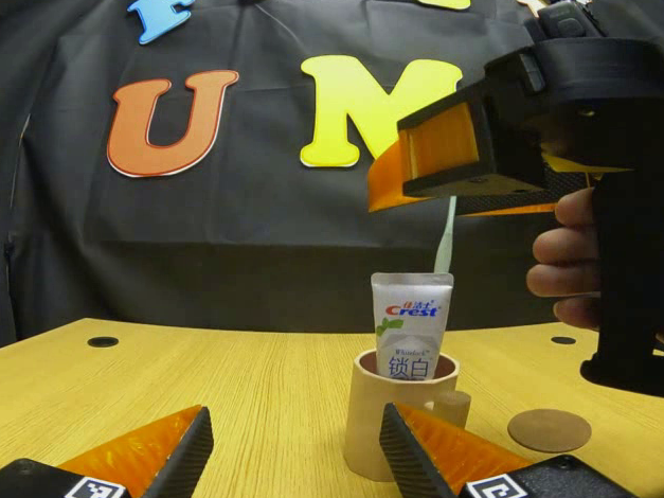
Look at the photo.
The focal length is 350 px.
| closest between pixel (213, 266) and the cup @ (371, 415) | the cup @ (371, 415) |
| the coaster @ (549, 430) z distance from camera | 0.227 m |
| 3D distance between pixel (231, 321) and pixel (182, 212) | 0.249 m |
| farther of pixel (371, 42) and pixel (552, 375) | pixel (371, 42) |
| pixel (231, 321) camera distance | 0.594 m |
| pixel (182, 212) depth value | 0.578 m |
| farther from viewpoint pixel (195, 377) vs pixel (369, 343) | pixel (369, 343) |
